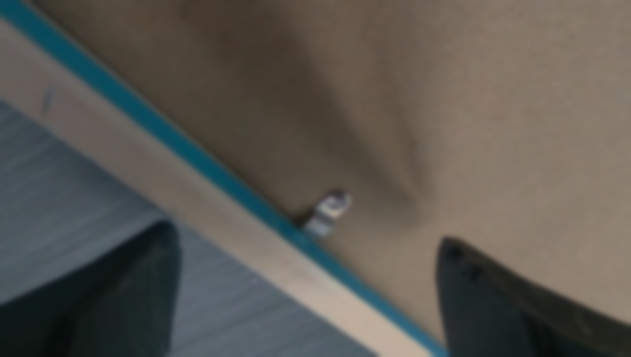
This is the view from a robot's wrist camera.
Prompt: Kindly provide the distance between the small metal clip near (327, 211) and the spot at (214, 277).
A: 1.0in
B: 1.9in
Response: B

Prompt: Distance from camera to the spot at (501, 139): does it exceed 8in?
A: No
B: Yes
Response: A

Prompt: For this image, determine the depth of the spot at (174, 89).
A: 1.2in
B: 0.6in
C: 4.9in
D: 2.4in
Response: C

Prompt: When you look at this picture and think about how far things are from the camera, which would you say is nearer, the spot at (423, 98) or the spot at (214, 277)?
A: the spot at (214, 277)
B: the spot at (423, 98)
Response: B

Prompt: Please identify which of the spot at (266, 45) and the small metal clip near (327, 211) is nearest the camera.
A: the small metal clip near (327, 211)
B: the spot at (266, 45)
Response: B

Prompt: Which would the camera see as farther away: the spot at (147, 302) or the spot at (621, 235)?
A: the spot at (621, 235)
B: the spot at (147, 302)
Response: A

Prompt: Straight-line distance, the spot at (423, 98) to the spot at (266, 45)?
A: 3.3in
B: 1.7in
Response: B

